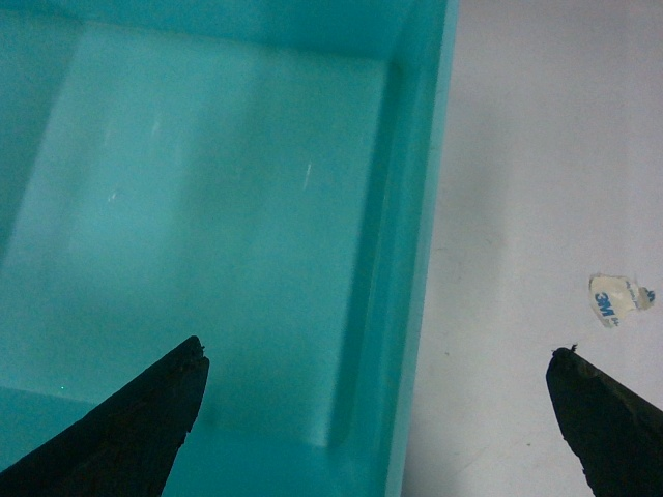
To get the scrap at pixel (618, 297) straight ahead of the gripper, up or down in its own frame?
For pointing at the scrap at pixel (618, 297), the required vertical shift in the tool frame is down.
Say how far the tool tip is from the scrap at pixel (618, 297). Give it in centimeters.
The separation between the fingertips and the scrap at pixel (618, 297) measures 18.2 cm.
